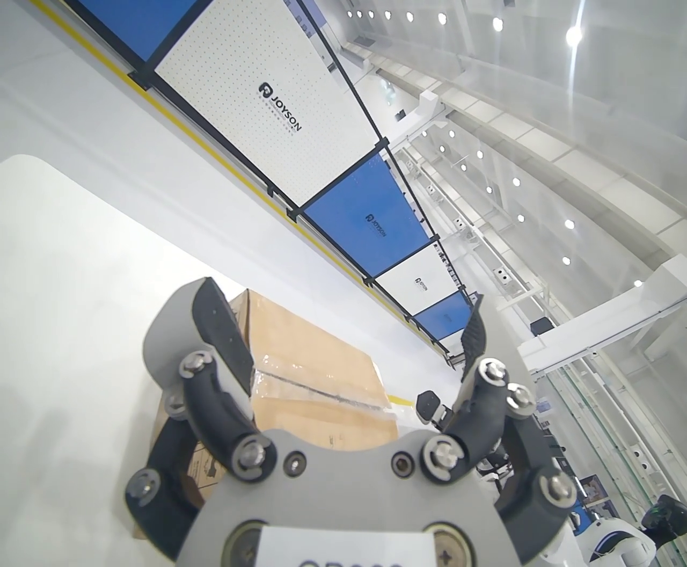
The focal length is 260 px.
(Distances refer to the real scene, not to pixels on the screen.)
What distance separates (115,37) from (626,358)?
8.745 metres

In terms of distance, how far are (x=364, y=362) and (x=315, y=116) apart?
2.117 metres

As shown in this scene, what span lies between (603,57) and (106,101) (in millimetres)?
5551

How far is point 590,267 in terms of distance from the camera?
16.762ft

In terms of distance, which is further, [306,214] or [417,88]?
[417,88]

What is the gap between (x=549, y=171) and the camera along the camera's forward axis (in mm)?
4873

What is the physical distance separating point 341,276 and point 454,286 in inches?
80.64

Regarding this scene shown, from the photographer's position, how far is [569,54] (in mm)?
3406

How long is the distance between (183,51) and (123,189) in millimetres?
1151

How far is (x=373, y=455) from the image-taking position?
61 millimetres

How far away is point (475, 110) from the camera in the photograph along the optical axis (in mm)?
5657

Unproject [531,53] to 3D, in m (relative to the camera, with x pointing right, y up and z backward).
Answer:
(3.100, 3.924, -3.958)

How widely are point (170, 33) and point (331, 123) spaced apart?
1.178m

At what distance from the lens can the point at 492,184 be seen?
6.601 m

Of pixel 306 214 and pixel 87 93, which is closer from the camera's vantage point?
pixel 87 93

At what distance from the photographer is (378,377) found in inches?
20.87

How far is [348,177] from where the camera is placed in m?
2.429

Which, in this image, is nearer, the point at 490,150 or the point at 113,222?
the point at 113,222

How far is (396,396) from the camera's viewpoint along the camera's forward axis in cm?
249.4

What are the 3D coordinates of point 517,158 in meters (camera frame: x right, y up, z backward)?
(3.694, 2.768, -5.467)

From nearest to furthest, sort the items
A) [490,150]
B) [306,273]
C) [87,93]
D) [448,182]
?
[87,93] < [306,273] < [490,150] < [448,182]

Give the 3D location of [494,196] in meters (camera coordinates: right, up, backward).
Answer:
(3.853, 2.315, -6.713)

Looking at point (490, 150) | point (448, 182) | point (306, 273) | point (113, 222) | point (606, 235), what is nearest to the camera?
point (113, 222)
